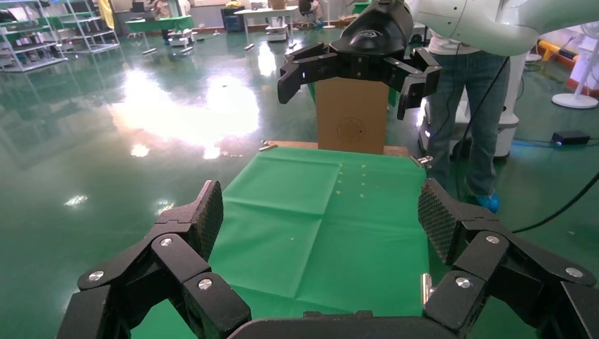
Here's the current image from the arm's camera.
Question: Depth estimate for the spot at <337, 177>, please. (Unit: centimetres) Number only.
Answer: 97.0

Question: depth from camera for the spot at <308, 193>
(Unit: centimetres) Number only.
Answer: 90.2

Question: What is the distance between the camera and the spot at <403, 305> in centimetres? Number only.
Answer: 60.6

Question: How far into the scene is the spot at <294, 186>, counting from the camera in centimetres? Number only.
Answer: 93.2

